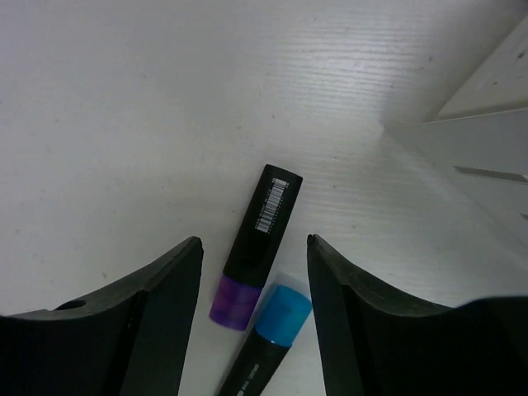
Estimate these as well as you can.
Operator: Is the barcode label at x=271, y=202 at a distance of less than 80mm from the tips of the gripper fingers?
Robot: Yes.
